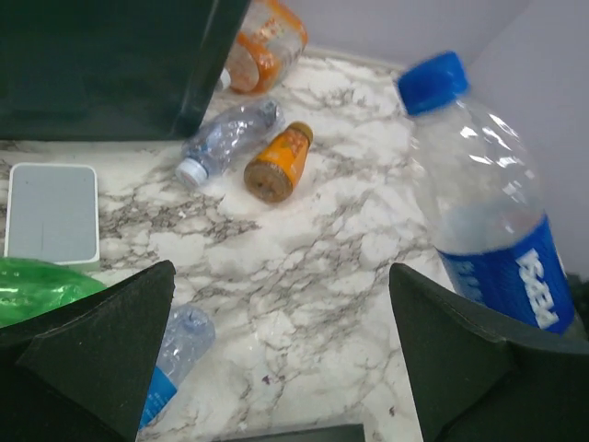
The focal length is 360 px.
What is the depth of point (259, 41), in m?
0.49
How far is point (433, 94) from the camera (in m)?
0.16
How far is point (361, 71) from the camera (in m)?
0.68
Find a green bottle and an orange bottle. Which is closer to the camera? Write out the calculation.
Green bottle: pixel (35, 287), depth ≈ 26.7 cm
Orange bottle: pixel (272, 174), depth ≈ 41.3 cm
Comparison: 26.7 < 41.3
Closer: green bottle
